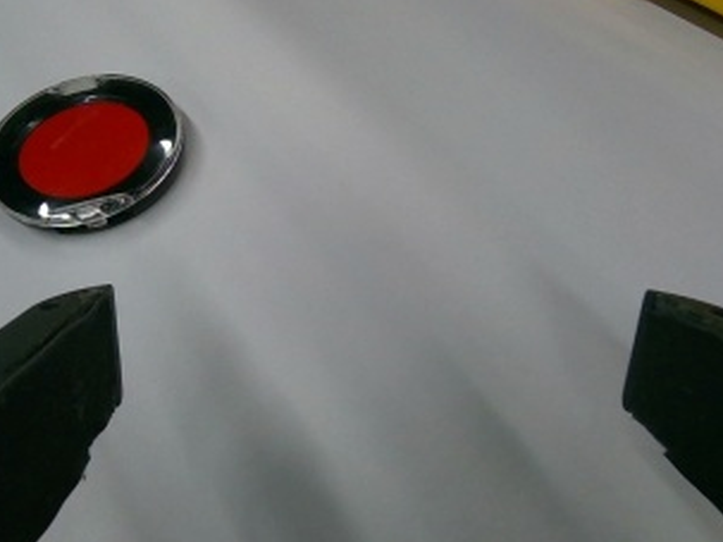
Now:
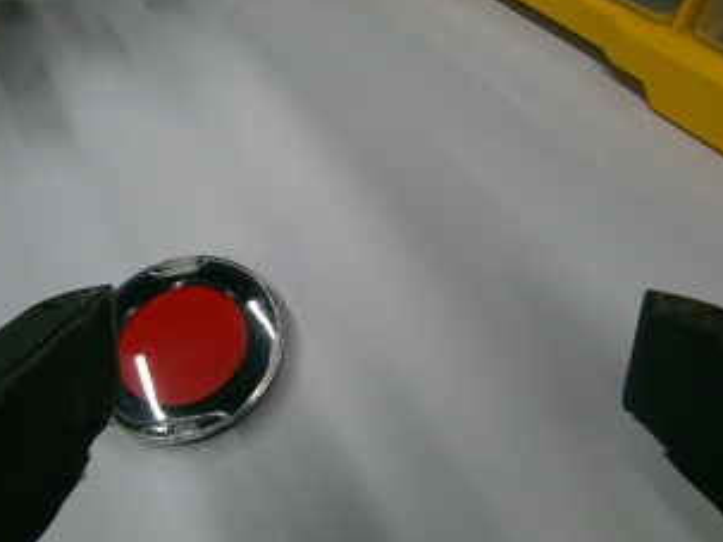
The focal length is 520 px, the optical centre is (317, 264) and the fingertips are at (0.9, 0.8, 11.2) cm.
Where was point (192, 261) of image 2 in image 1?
[91, 79]
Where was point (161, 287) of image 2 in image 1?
[62, 104]
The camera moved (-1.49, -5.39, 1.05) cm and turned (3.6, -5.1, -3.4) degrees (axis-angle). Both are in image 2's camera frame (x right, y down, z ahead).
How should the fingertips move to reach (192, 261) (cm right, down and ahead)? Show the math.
Same point in image 1: (91, 79)
Lens distortion: small
Corrected for the turn = (91, 79) rotated by (-3.6, 5.1, 3.4) degrees = (158, 109)
Parallax in y = 109 − 261 = -152 px
Pixels from centre = 109 − 264 = -155 px
Depth = (focal length × move down − pixels from centre × move ahead) / parallax = (520 × (-5.39) − (-155) × 1.05) / (-152) = (-2802.8 − (-162.75)) / (-152) = -2640.05 / (-152) = 17.4 cm
Right of the camera = (x − centre x) × depth / focal length = (192 − 317) × 17.4 / 520 = -4.2 cm
Down from the camera = (y − centre y) × depth / focal length = (261 − 264) × 17.4 / 520 = -0.1 cm
From the fingertips = (right, down, depth) − fingertips = (-4.2, -0.1, 17.4) − (0.9, 0.8, 11.2) = (-5.1, -0.9, 6.2) cm
Would closing now pinch that exact spot? no
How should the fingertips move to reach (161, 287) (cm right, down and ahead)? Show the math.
Same point in image 1: (62, 104)
Lens distortion: small
Corrected for the turn = (62, 104) rotated by (-3.6, 5.1, 3.4) degrees = (129, 132)
Parallax in y = 132 − 287 = -155 px
Pixels from centre = 132 − 264 = -132 px
Depth = (focal length × move down − pixels from centre × move ahead) / parallax = (520 × (-5.39) − (-132) × 1.05) / (-155) = (-2802.8 − (-138.6)) / (-155) = -2664.2 / (-155) = 17.2 cm
Right of the camera = (x − centre x) × depth / focal length = (161 − 317) × 17.2 / 520 = -5.2 cm
Down from the camera = (y − centre y) × depth / focal length = (287 − 264) × 17.2 / 520 = 0.8 cm
From the fingertips = (right, down, depth) − fingertips = (-5.2, 0.8, 17.2) − (0.9, 0.8, 11.2) = (-6.1, 0.0, 6.0) cm
Would closing now pinch that exact spot? no
